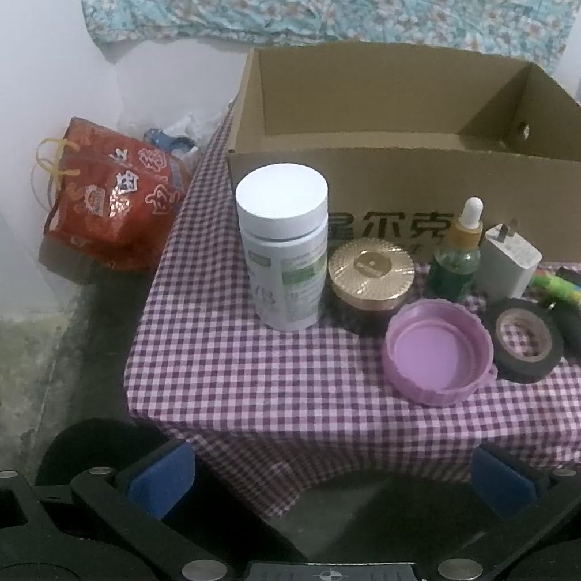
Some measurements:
Prompt: What's the minimum gripper opening that fits around the white plastic jar, in cm? Use a full sentence.
Response: The white plastic jar is roughly 4.6cm across.

Prompt: What's the depth to the cardboard box near (406, 132), in cm? Use a full sentence.
Response: From where the picture was taken, the cardboard box near (406, 132) is about 43.2cm away.

Prompt: Compute the norm of the vector from the cardboard box near (406, 132) to the green tube near (554, 285). Measure in cm. Use a full sentence.
Response: Going straight from the cardboard box near (406, 132) to the green tube near (554, 285) covers 24.9cm.

Prompt: nearer the camera? the green tube or the white plastic jar
Use a full sentence.
Response: For the green tube versus the white plastic jar, closer to the camera is the white plastic jar.

